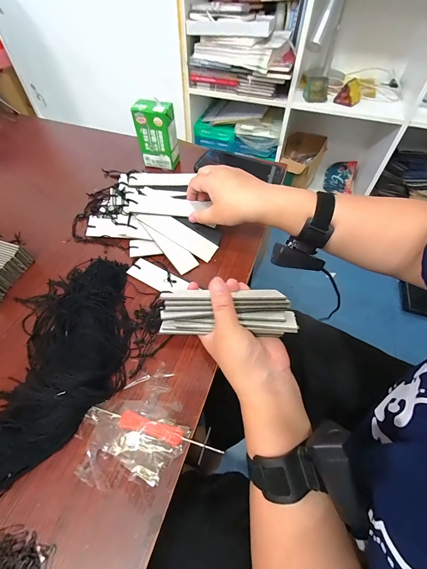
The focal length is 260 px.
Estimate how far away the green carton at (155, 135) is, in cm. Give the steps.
Edge pixels: (151, 99), (160, 169)
Real size ≈ 13.1 cm
Size in the image = √((160 - 151)² + (169 - 99)²) = 71 px
Depth = focal length × real size / size in the image = 260 × 13.1 / 71 = 48.0 cm
